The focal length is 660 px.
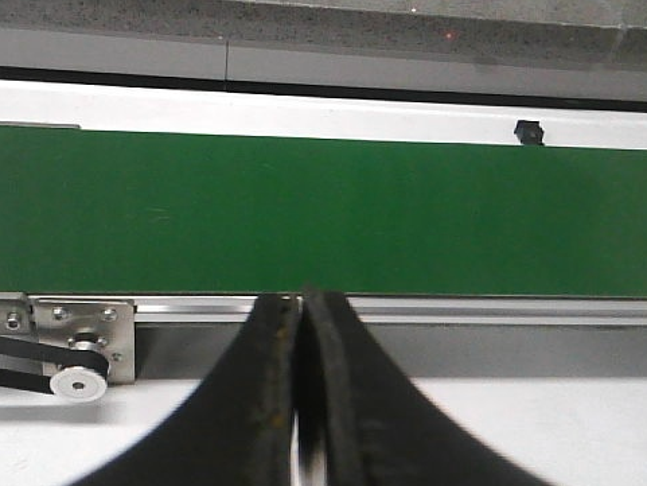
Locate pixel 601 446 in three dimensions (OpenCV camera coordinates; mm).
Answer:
(159, 115, 400)

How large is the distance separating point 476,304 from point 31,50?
1.546 ft

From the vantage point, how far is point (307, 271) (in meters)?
0.38

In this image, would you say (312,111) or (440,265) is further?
(312,111)

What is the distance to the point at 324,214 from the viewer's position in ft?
1.35

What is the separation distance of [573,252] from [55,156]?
0.33m

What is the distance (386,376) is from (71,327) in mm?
298

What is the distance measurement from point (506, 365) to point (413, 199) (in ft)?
0.39

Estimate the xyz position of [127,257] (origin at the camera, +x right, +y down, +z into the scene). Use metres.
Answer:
(-0.109, 0.008, 0.365)

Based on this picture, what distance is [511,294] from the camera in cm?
38.2

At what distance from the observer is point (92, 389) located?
34.9cm

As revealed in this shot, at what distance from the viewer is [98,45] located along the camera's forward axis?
598 millimetres

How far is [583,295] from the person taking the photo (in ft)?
1.27

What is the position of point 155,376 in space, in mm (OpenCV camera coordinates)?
(-99, 78, 395)

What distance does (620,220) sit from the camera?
442mm

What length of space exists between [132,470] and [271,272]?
0.30 metres

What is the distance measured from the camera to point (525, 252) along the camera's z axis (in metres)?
0.41

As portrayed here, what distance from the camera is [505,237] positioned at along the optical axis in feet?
1.37

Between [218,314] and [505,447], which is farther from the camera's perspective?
[505,447]

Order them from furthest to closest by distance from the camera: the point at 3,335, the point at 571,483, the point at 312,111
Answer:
the point at 312,111, the point at 571,483, the point at 3,335

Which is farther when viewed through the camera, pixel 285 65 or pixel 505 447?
pixel 285 65

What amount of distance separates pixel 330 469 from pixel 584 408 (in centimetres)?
38.3

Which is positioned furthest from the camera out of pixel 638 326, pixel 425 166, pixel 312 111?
pixel 312 111
